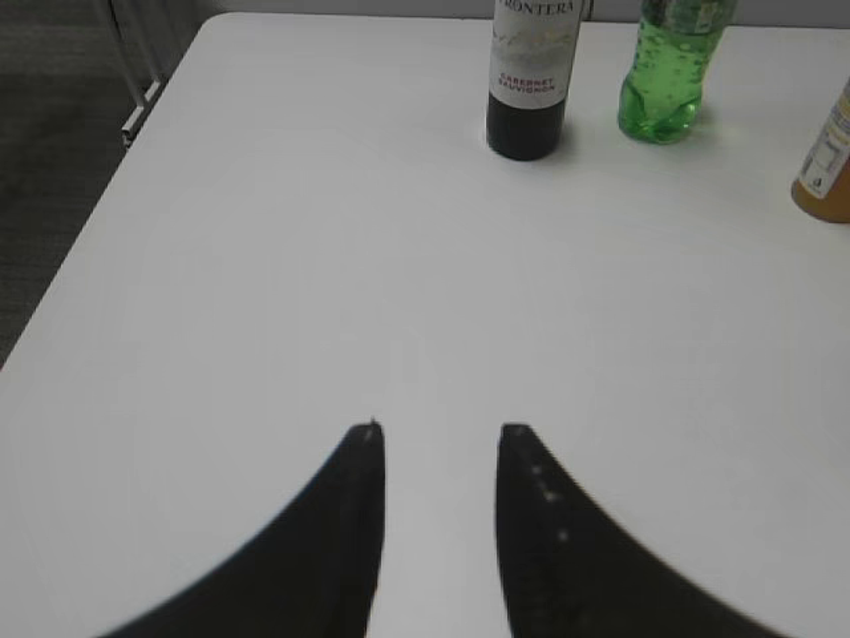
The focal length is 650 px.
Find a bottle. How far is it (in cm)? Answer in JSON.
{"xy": [680, 32], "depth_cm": 49.5}
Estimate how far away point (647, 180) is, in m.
0.53
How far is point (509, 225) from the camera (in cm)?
49.9
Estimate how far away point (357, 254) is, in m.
0.48
